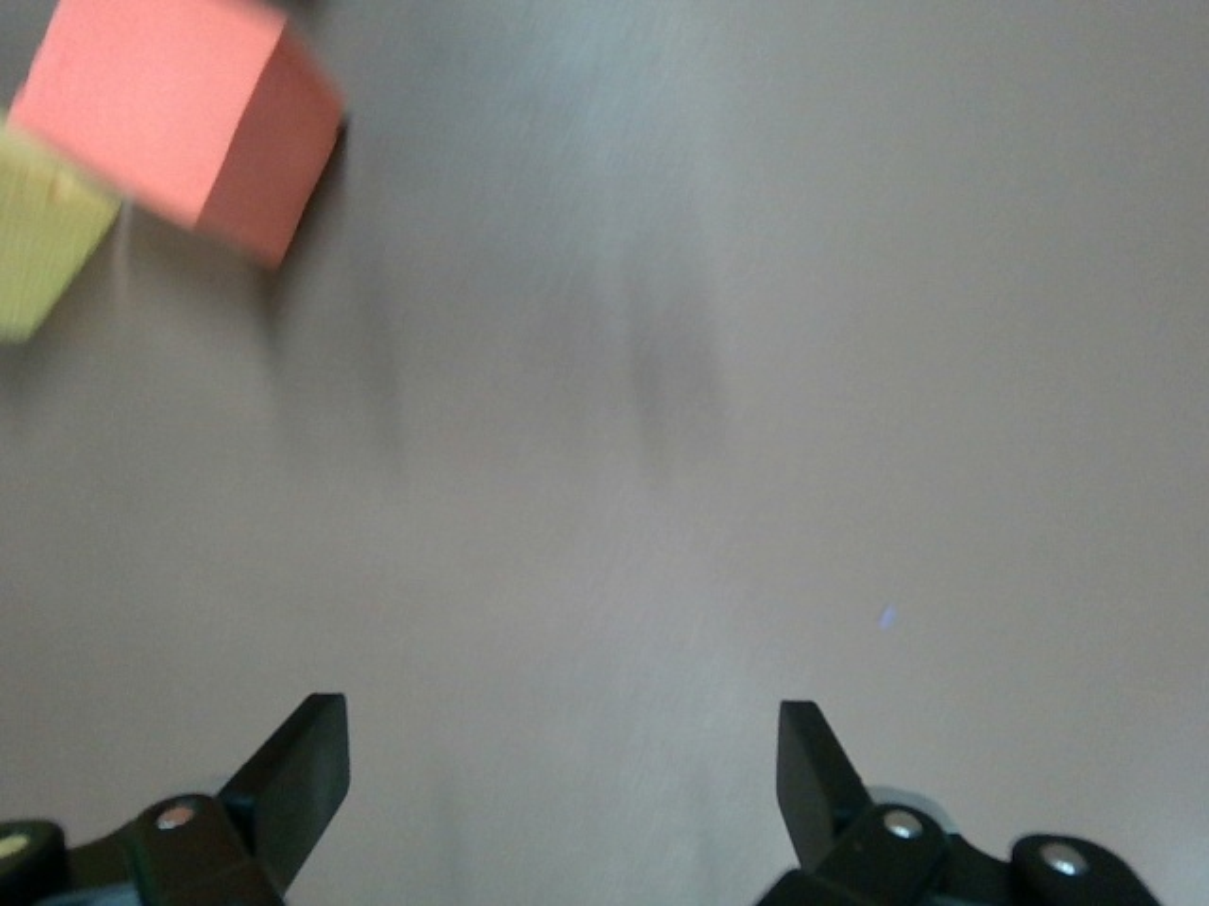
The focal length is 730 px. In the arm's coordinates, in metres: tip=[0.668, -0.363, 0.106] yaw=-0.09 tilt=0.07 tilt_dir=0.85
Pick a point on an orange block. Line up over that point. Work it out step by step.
Orange block: pixel (191, 102)
Going straight down, the gripper lands at: (571, 616)
Offset right in the image: about -0.104 m
Offset up in the image: about 0.166 m
Image right, in the arm's axes = (cos(yaw), sin(yaw)) = (cos(-0.09), sin(-0.09)) = (0.996, -0.090)
Image up, in the arm's axes = (-sin(yaw), cos(yaw)) = (0.090, 0.996)
Move = offset right * image right + offset up * image up = -0.104 * (0.996, -0.090) + 0.166 * (0.090, 0.996) = (-0.089, 0.175) m
Goal = tip + move = (0.668, -0.363) + (-0.089, 0.175) = (0.579, -0.188) m
Distance to move = sqrt((-0.089)^2 + 0.175^2) = 0.196 m
Lined up before moving (within 0.02 m)? 0.196 >= 0.02, so no
